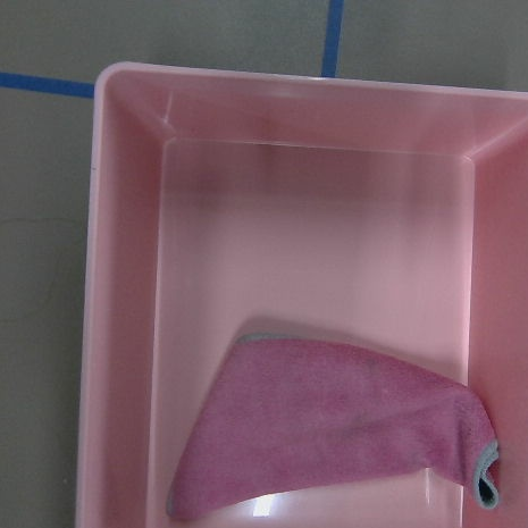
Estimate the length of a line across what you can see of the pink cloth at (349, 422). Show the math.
Actual span ≈ 19.3 cm
Endpoints: (194, 428), (488, 418)
Span in the image = √((488 - 194)² + (428 - 418)²) = 294 px
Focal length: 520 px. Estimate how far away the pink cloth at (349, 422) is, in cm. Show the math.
Depth = focal length × actual span / span in the image = 520 × 19.3 / 294 = 34.1 cm
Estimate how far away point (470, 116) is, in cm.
30.7
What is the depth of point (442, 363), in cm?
37.9
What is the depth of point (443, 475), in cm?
35.8
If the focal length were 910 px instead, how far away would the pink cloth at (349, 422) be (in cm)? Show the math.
Depth = focal length × actual span / span in the image = 910 × 19.3 / 294 = 59.7 cm
